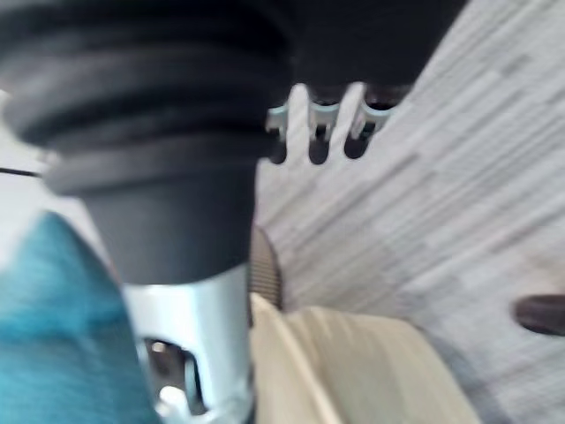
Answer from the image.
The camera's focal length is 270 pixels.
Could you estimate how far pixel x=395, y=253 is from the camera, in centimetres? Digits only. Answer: 61.3
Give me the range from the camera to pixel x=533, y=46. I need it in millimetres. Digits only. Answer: 508
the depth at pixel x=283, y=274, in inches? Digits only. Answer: 32.1
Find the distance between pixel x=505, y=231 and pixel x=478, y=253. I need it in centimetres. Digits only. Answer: 6.0
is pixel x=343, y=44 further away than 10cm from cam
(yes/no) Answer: No
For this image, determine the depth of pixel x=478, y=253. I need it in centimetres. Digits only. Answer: 51.8
